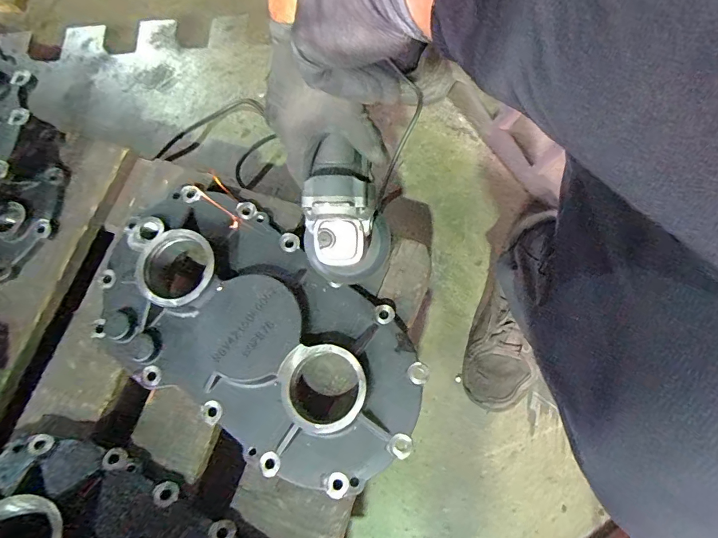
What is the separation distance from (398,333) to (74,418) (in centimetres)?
36.8

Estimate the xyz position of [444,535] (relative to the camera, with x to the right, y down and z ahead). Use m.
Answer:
(0.113, 0.344, 0.539)

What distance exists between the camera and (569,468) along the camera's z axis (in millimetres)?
530

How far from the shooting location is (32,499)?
42.1 centimetres

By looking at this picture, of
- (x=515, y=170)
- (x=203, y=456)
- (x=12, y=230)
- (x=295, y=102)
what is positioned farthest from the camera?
(x=515, y=170)

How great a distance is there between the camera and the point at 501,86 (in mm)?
165

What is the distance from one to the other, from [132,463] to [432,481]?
35.4 cm

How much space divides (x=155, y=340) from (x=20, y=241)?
215 millimetres

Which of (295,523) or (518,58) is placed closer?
(518,58)

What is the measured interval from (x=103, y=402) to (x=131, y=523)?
0.140m

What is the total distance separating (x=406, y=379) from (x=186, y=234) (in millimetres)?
294

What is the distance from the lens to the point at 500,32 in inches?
5.82

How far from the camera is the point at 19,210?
0.556m

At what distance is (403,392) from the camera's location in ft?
1.471

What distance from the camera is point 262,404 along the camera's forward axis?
0.466 metres

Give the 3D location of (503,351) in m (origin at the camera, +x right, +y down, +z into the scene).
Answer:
(0.190, 0.107, 0.533)

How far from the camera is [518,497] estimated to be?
53.5cm

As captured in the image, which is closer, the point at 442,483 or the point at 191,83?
the point at 442,483

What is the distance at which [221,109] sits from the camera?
0.750m

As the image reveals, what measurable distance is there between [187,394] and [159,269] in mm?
148

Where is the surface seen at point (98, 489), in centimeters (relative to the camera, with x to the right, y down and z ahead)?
(-25.2, 21.6, 44.9)

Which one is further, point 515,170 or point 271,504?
point 515,170

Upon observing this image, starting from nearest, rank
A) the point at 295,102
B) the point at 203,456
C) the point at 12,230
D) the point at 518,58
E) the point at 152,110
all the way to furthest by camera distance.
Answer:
the point at 518,58
the point at 295,102
the point at 203,456
the point at 12,230
the point at 152,110
